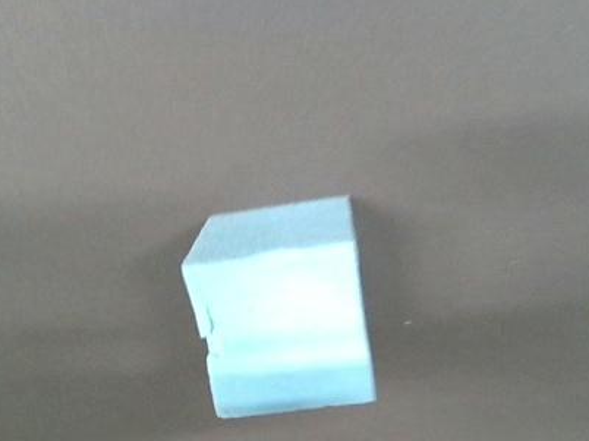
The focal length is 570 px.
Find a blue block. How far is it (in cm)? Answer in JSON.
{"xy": [268, 273], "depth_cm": 18.5}
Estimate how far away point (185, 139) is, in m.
0.23
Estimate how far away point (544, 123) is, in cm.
21.9
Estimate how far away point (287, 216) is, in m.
0.22
